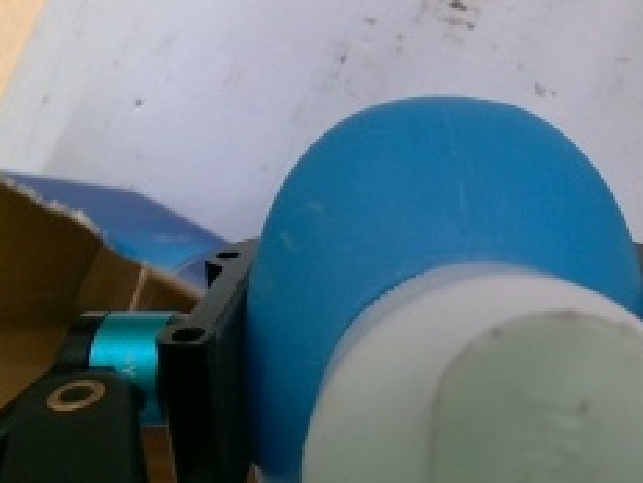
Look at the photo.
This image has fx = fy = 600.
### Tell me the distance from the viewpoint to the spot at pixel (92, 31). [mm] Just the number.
450

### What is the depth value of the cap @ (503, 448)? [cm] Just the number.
5.2

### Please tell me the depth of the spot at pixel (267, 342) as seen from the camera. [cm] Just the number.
8.8

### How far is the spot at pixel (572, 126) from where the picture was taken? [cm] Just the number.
40.3

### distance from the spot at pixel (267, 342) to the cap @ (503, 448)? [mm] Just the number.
43

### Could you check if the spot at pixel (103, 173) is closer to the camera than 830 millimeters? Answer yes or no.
Yes.

